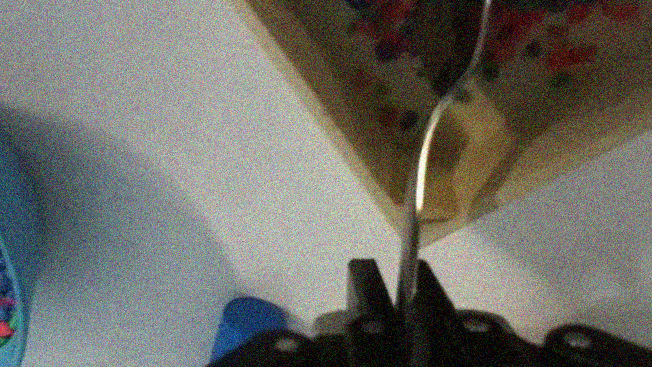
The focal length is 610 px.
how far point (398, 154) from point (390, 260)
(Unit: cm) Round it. 5
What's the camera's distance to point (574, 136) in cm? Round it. 24
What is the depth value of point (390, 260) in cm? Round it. 27
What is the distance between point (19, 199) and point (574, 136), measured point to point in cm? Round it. 22
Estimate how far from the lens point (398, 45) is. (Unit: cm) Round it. 23
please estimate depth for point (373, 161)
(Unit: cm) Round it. 24
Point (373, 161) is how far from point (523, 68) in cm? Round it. 6
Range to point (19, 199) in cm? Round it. 24
